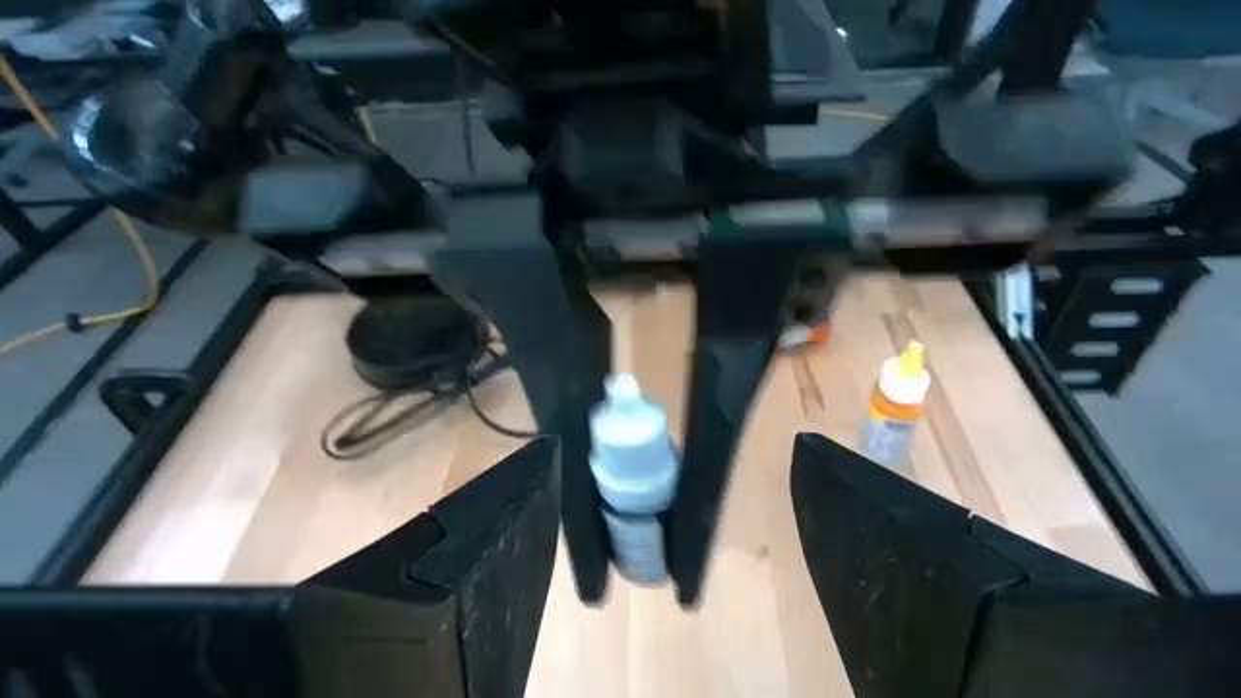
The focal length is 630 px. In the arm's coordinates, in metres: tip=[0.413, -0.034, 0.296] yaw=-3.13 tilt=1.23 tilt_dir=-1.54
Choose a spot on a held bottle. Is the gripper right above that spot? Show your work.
Held bottle: pixel (631, 475)
Where the gripper would land: (683, 565)
Gap right in the image ≈ -0.010 m
Gap up in the image ≈ 0.010 m
Image right, in the arm's axes = (cos(yaw), sin(yaw)) = (cos(-3.13), sin(-3.13)) = (-1.000, -0.012)
Image up, in the arm's axes = (-sin(yaw), cos(yaw)) = (0.012, -1.000)
Move = gap right × image right + gap up × image up = -0.010 × (-1.000, -0.012) + 0.010 × (0.012, -1.000) = (0.010, -0.010) m
Goal = tip + move = (0.413, -0.034) + (0.010, -0.010) = (0.423, -0.044) m
Distance to move = √(0.010² + (-0.010)²) = 0.014 m
Lined up (within 0.02 m)? 0.014 < 0.02, so yes
